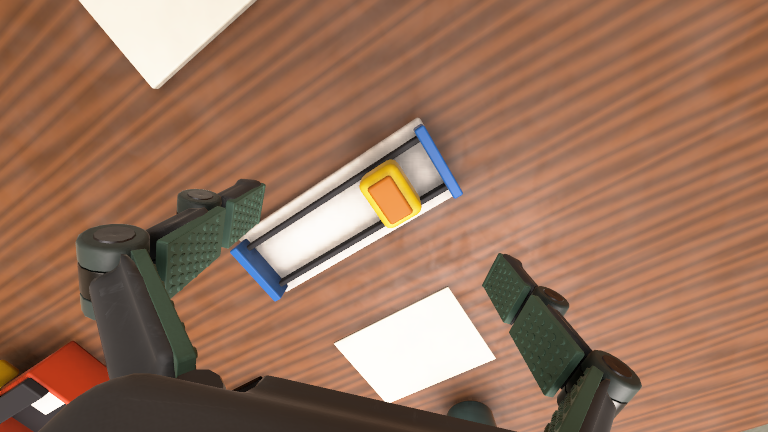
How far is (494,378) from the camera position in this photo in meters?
0.395

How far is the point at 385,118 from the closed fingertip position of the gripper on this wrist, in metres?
0.155

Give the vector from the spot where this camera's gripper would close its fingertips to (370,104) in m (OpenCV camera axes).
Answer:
(-0.011, -0.119, 0.108)

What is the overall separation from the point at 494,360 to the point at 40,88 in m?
0.586

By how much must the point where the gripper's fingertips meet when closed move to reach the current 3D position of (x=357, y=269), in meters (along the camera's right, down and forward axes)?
(-0.030, 0.051, 0.173)

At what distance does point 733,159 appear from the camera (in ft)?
0.924

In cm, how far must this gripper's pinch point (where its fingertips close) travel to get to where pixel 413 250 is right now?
16.7

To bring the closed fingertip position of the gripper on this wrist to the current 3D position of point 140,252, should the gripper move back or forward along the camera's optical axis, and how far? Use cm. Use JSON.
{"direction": "back", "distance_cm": 8.7}

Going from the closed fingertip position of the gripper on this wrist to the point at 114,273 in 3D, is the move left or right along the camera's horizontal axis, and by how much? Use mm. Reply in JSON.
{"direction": "left", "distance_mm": 72}

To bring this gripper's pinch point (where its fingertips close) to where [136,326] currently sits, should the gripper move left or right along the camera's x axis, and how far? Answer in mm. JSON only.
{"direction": "left", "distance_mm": 55}

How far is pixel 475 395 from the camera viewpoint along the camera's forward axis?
40.8cm

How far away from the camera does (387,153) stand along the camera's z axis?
0.284 meters

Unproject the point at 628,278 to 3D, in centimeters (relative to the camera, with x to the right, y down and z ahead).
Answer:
(28.0, 7.1, 33.2)

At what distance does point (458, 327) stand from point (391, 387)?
0.446 feet

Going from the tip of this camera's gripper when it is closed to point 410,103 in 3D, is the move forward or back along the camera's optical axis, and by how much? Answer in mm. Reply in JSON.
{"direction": "forward", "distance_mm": 106}

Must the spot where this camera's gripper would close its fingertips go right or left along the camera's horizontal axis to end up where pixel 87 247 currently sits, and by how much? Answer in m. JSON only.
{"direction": "left", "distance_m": 0.078}

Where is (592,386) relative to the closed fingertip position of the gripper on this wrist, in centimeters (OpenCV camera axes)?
(6.6, 4.0, -8.0)

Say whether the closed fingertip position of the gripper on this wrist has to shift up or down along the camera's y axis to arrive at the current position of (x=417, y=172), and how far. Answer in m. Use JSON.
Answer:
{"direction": "up", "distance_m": 0.056}

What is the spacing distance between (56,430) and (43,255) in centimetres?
50.1

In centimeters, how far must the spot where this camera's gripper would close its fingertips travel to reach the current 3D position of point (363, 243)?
15.2
